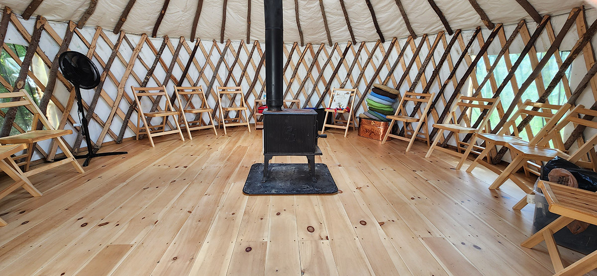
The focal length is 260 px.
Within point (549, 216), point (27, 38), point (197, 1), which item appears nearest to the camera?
point (549, 216)

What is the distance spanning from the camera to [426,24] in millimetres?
3268

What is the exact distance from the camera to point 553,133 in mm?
1930

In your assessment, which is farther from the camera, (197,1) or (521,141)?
(197,1)

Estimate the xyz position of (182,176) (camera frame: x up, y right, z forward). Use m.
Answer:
(-0.33, -0.99, 2.24)

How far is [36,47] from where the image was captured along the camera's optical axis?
2.54m

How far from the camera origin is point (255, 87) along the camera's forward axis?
4.46 meters

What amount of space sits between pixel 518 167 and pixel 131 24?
165 inches

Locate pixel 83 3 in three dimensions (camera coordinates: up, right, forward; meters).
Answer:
(1.36, -2.18, 2.64)

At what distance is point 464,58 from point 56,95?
4.57 meters

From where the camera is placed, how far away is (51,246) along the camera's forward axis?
1.29m

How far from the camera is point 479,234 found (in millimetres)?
1425

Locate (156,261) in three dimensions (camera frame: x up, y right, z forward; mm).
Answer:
(-565, -647, 1191)

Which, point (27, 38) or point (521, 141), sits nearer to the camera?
point (521, 141)

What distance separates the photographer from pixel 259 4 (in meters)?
3.45

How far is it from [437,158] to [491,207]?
117 centimetres

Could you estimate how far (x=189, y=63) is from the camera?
3881 mm

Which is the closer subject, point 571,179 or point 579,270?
point 579,270

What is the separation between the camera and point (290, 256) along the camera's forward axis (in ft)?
4.06

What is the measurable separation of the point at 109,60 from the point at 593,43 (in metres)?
4.80

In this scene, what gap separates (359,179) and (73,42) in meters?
3.44

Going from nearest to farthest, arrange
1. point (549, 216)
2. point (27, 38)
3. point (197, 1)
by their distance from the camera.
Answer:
point (549, 216)
point (27, 38)
point (197, 1)

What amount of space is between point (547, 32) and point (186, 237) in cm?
337
